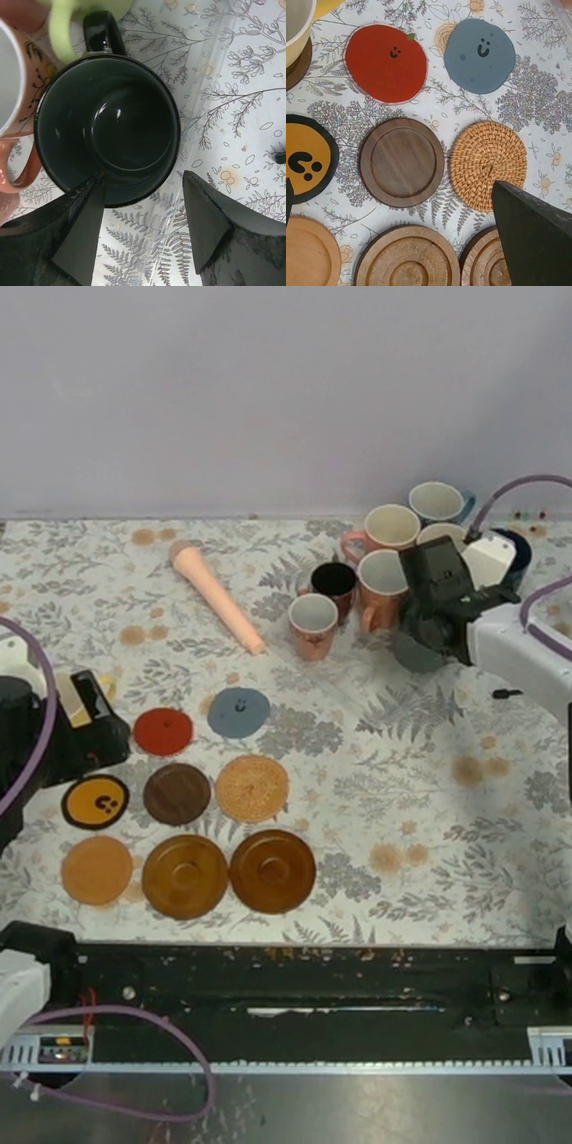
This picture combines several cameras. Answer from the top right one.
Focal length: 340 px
Can you tell me whether the yellow black-rimmed coaster at x=286, y=155 or the woven tan disc at x=488, y=155 is closer to the camera?
[a] the woven tan disc [b] the yellow black-rimmed coaster
Answer: b
Any idea how wide the red coaster at x=385, y=61 is?
[a] 0.043 meters [b] 0.180 meters [c] 0.369 meters [d] 0.087 meters
Answer: d
